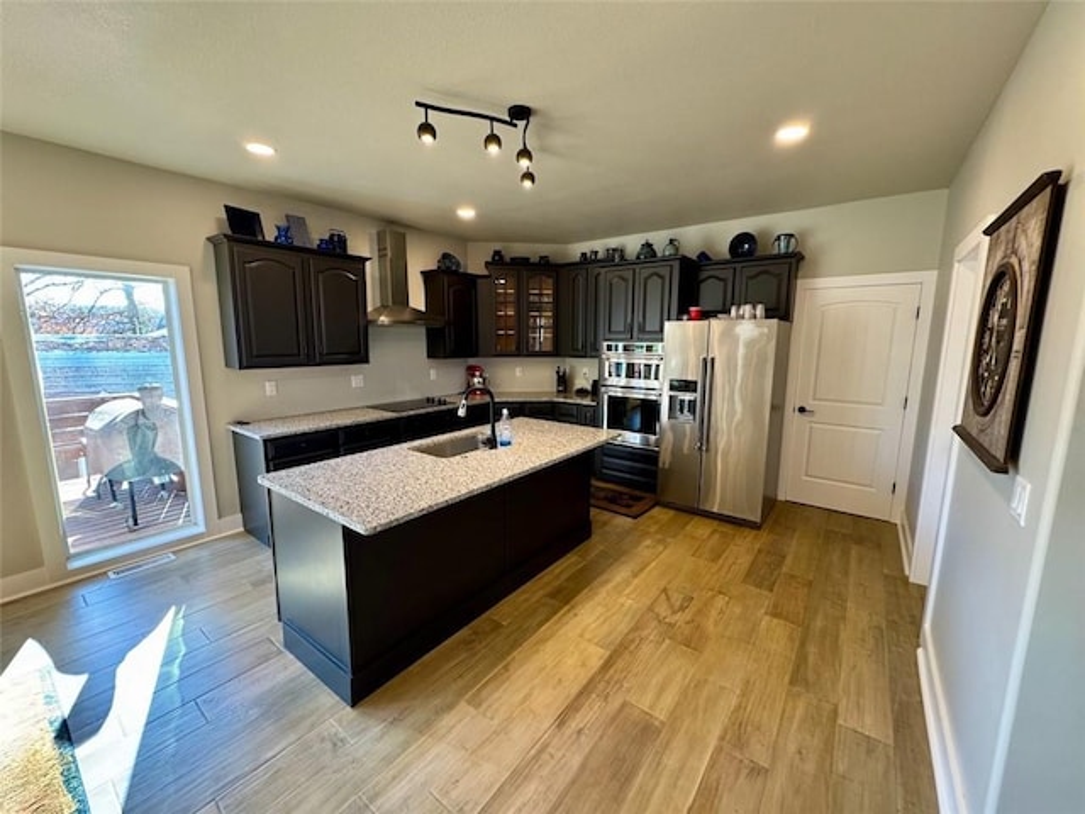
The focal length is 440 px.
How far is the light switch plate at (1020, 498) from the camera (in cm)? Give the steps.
Edge pixels: (1026, 480), (1019, 525)
True size: about 13.1 cm
Apparent size = sqrt((1026 - 1019)^2 + (525 - 480)^2) = 46 px
Depth = focal length * true size / apparent size = 440 * 13.1 / 46 = 125.3 cm
